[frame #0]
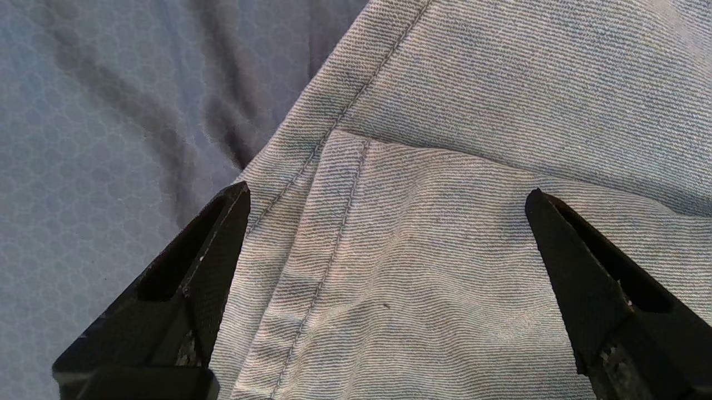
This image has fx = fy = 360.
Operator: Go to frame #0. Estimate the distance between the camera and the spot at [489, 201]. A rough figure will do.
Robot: 0.14 m
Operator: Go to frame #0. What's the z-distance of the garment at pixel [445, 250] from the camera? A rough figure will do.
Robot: 0.14 m
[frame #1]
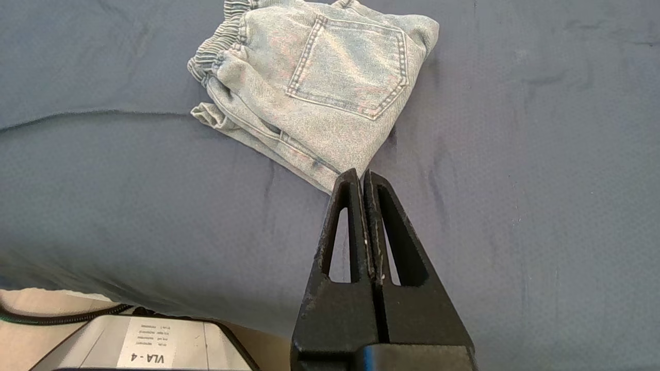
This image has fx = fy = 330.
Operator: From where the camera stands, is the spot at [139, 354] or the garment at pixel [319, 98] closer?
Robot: the garment at pixel [319, 98]
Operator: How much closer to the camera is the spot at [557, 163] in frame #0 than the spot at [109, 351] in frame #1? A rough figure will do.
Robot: 0.48 m
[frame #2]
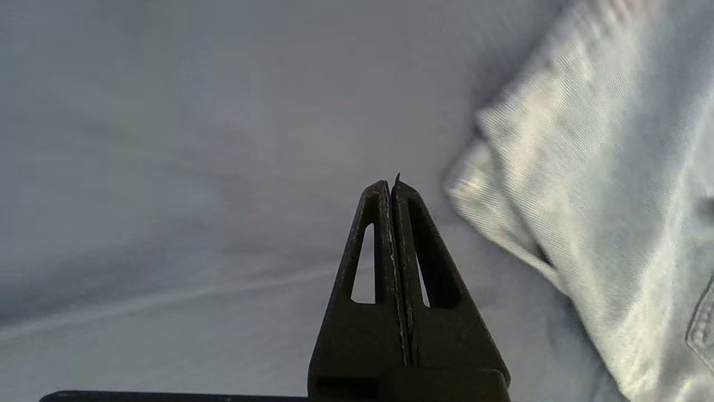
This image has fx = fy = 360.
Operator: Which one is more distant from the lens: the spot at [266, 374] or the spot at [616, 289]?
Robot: the spot at [616, 289]
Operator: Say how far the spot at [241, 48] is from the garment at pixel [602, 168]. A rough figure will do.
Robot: 0.22 m
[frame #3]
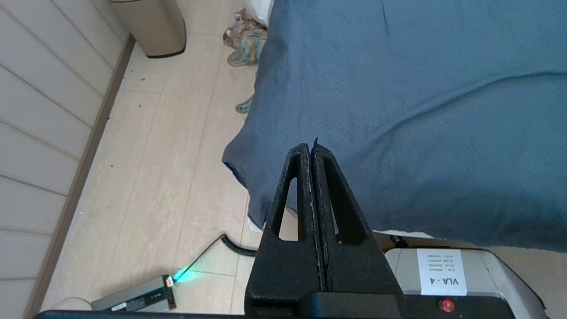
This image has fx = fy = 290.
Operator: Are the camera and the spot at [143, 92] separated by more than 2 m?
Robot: no
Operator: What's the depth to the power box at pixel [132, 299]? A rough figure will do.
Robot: 0.79 m
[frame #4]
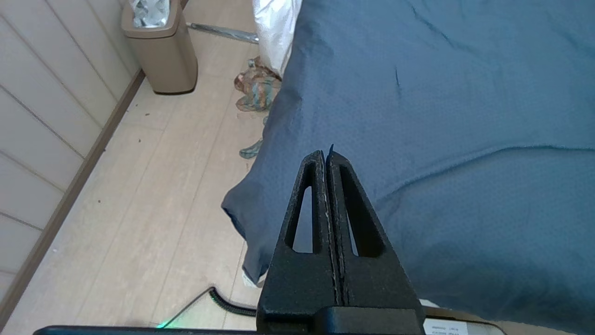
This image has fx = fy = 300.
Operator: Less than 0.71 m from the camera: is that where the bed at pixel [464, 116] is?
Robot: yes
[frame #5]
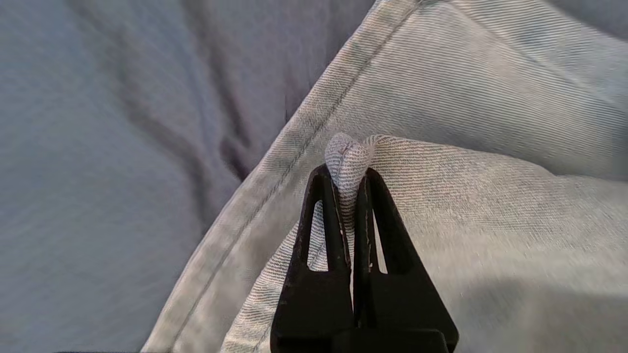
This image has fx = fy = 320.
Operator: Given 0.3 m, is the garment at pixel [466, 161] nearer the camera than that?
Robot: yes
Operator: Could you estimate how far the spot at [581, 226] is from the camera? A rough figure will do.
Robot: 0.15 m
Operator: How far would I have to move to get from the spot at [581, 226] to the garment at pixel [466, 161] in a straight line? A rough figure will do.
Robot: 0.07 m
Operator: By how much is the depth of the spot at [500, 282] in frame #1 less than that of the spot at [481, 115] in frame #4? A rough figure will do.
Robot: 0.13 m
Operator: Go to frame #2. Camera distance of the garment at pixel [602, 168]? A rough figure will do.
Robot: 0.22 m
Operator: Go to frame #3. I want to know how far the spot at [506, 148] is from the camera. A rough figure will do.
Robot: 0.39 m
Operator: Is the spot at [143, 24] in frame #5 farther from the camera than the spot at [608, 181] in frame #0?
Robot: yes
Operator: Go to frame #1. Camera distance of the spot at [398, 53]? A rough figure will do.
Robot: 0.39 m
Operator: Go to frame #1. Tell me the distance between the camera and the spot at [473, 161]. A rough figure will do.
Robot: 0.39 m
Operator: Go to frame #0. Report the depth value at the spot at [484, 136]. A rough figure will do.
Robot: 0.13 m
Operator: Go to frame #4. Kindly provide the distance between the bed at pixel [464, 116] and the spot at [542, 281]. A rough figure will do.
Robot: 0.25 m
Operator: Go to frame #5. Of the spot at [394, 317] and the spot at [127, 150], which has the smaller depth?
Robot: the spot at [394, 317]
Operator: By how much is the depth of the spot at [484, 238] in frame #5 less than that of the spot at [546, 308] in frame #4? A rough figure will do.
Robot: 0.26 m
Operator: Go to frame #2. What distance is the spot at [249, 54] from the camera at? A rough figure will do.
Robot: 0.18 m
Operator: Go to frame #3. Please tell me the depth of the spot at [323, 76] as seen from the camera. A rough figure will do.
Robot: 0.41 m
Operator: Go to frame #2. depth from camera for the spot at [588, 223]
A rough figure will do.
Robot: 0.22 m
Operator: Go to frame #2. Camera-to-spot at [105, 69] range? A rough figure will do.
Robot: 0.16 m
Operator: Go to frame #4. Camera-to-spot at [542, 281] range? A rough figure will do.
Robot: 0.40 m
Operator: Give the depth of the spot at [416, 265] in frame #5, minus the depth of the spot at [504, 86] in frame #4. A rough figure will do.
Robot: -0.42 m
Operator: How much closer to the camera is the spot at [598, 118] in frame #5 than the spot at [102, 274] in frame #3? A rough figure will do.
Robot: 0.68 m
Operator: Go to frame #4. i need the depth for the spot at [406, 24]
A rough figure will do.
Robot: 0.55 m
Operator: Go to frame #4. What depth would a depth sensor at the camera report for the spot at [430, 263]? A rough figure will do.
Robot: 0.40 m
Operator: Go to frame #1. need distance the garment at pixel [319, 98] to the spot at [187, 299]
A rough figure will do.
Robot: 0.29 m
